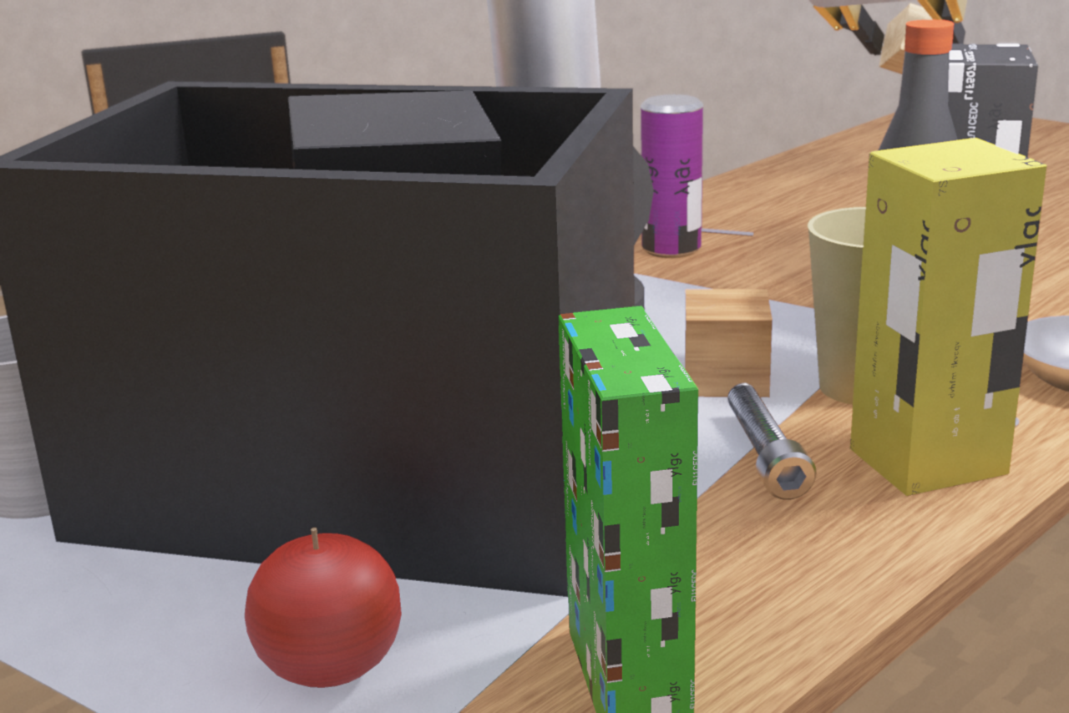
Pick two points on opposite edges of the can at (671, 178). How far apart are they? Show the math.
Physical size ≈ 14.0 cm
Endpoints: (671, 94), (671, 258)
Size in pixels = 258 − 94 = 164 px
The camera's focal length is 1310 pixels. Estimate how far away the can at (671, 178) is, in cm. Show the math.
Depth = focal length × physical size / size in pixels = 1310 × 14.0 / 164 = 111.8 cm
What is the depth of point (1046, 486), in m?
0.764
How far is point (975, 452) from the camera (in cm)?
76.3
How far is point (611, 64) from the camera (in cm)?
417.5
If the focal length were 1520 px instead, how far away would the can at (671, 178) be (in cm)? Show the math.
Depth = focal length × physical size / size in pixels = 1520 × 14.0 / 164 = 129.8 cm
